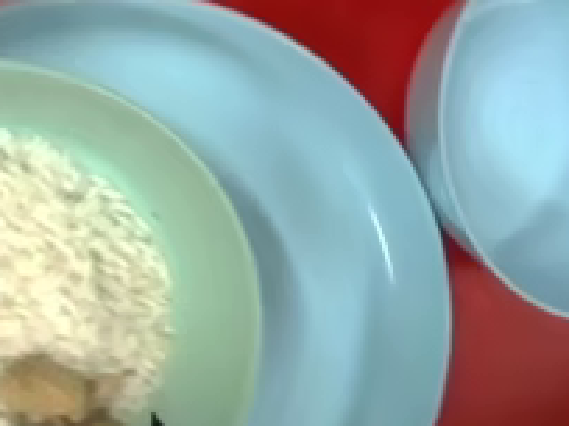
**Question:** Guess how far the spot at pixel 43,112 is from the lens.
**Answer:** 22.5 centimetres

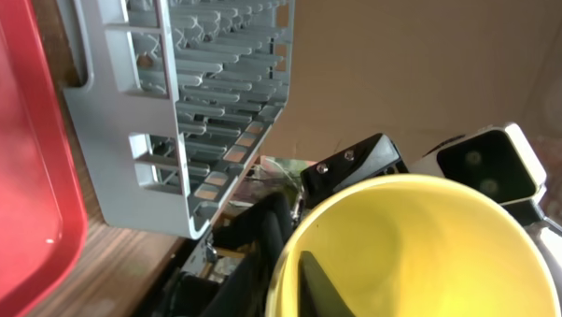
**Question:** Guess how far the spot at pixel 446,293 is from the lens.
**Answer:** 10.6 centimetres

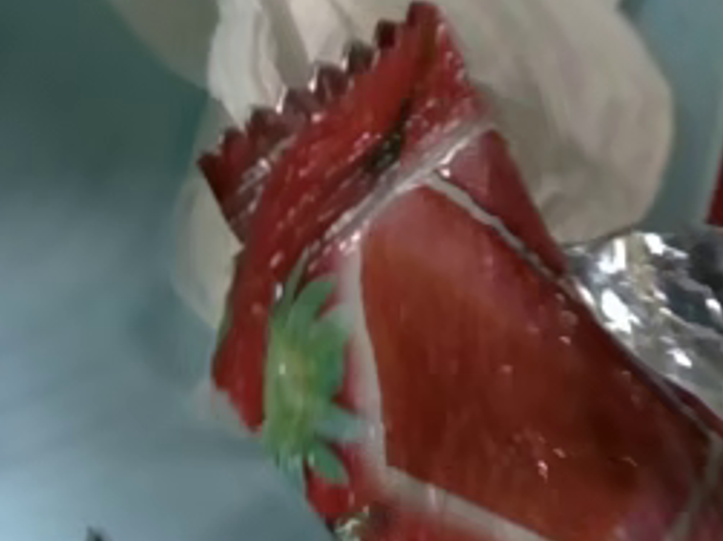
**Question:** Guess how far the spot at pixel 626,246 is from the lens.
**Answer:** 8.9 centimetres

